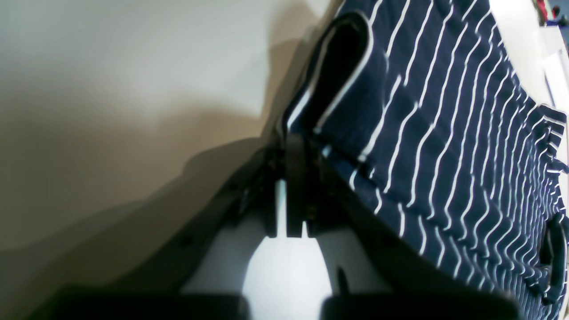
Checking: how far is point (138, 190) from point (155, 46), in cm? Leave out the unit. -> 5.6
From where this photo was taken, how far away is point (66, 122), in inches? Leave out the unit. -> 3.1
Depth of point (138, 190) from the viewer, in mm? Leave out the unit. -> 89
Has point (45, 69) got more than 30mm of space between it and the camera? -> yes
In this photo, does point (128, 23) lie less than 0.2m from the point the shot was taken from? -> yes
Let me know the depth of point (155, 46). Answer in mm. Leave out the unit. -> 94
